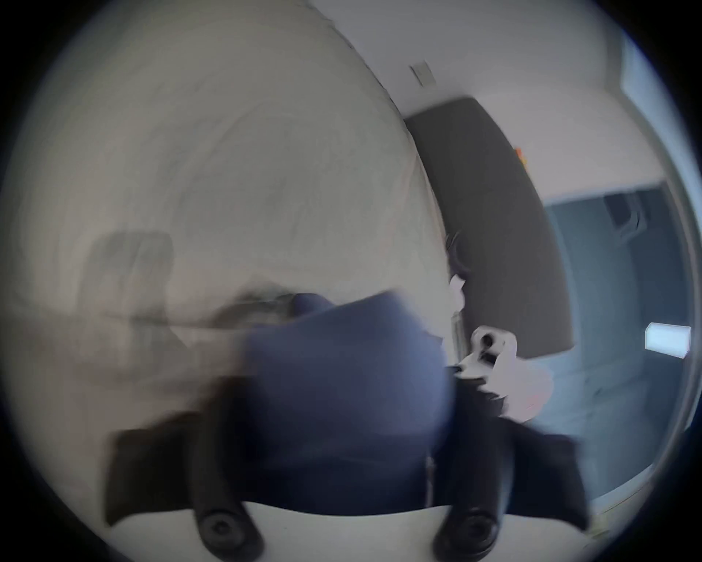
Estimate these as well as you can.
Input: I need the actual distance from the surface at (x=397, y=209) to the surface at (x=242, y=252), not the on-screen one. Reply in plain English.
Output: In the real scene, the surface at (x=397, y=209) and the surface at (x=242, y=252) are separated by 31.4 cm, point to point.
Input: Depth check: is the surface at (x=223, y=156) in front of the surface at (x=363, y=234) from the camera's point of view?
Output: yes
Input: Check which of the surface at (x=280, y=148) and the surface at (x=242, y=252) is farther from the camera. Reply in plain English.
Output: Ranking the surface at (x=280, y=148) and the surface at (x=242, y=252) by depth, the farther comes out as the surface at (x=280, y=148).
Input: Between the surface at (x=472, y=240) and the surface at (x=397, y=209), what's closest to the camera? Reply in plain English.
Output: Between the surface at (x=472, y=240) and the surface at (x=397, y=209), the one more in the foreground is the surface at (x=397, y=209).
Input: Work out how far the surface at (x=486, y=259) is from the camera's viewpoint. Reply in plain English.
Output: In camera coordinates, the surface at (x=486, y=259) has a depth of 73.5 cm.
